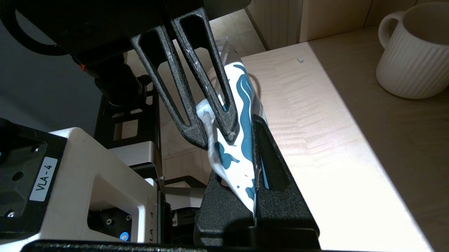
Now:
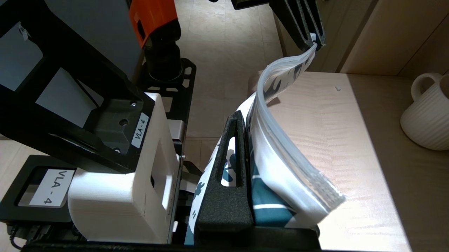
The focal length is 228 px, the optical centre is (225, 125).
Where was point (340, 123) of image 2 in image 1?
[309, 97]
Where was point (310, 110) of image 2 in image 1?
[273, 93]
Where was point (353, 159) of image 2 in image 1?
[331, 135]
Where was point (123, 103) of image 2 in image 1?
[23, 152]
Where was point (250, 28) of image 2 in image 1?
[223, 25]
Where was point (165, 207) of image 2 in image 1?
[140, 241]
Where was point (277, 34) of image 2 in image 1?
[250, 22]
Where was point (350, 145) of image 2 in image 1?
[324, 120]
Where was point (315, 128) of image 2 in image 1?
[282, 112]
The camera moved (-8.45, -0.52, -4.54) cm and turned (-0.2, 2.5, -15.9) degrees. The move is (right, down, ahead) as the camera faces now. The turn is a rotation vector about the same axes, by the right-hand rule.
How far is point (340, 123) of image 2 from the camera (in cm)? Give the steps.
In image 1: (309, 97)
Lens distortion: small
Corrected for the turn = (309, 97) rotated by (0.2, -2.5, 15.9) degrees = (302, 119)
Disparity in x = 302 − 340 = -38 px
Pixels from centre = 302 − 225 = 77 px
Depth = (focal length × move right − pixels from centre × move ahead) / disparity = (228 × (-8.45) − 77 × (-4.54)) / (-38) = (-1926.6 − (-349.58)) / (-38) = -1577.02 / (-38) = 41.5 cm
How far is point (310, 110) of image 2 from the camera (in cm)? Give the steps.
In image 1: (273, 93)
Lens distortion: small
Corrected for the turn = (273, 93) rotated by (0.2, -2.5, 15.9) degrees = (270, 105)
Disparity in x = 270 − 310 = -40 px
Pixels from centre = 270 − 225 = 45 px
Depth = (focal length × move right − pixels from centre × move ahead) / disparity = (228 × (-8.45) − 45 × (-4.54)) / (-40) = (-1926.6 − (-204.3)) / (-40) = -1722.3 / (-40) = 43.1 cm
